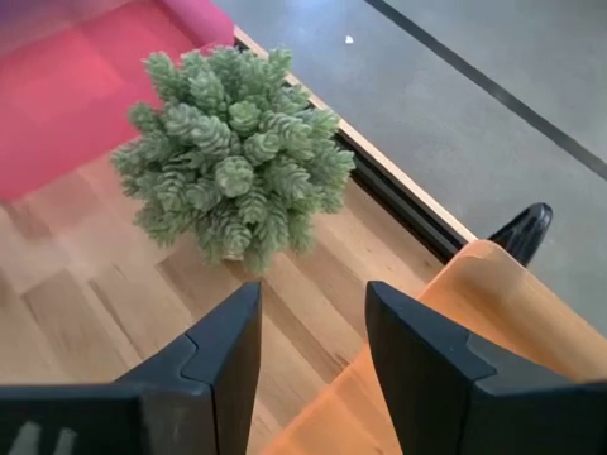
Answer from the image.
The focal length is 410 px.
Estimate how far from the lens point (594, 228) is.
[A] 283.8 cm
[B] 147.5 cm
B

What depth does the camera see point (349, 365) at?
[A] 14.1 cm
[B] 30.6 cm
B

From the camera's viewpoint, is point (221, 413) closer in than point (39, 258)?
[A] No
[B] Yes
B

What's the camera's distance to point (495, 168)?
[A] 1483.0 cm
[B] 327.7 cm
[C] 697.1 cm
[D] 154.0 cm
D

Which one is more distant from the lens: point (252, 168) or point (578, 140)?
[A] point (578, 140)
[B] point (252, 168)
A

